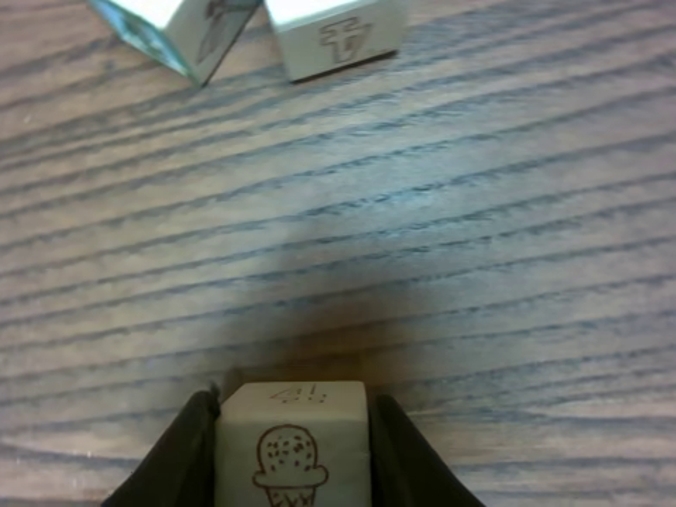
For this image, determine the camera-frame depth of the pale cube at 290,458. Roughly 8.3 cm from the viewpoint.
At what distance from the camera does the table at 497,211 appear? Close to 11.9 cm.
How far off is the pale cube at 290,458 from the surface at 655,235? About 10.3 cm apart.
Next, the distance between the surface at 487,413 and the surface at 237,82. They're about 10.8 cm apart.
